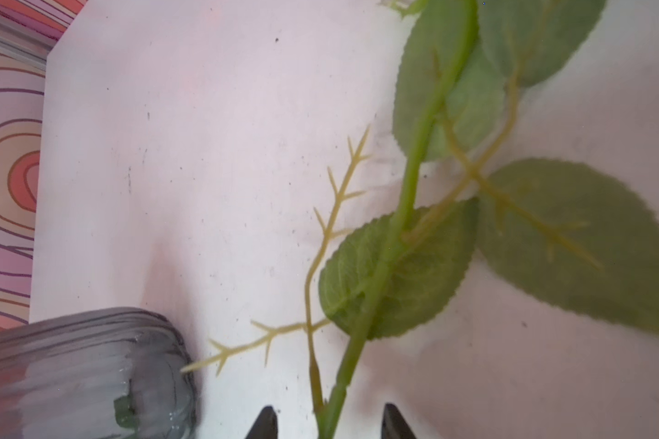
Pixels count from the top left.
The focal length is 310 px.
**Starting at the bare pale leaf rib at [263, 342] and applying the offset to the pink vase at [43, 402] twice, on which side of the pink vase at [43, 402] do you land, left or right?**
Left.

**Which way do you tap the pink vase at [43, 402], right or left in this view, to open the gap between it and the bare pale leaf rib at [263, 342]?**
Left.

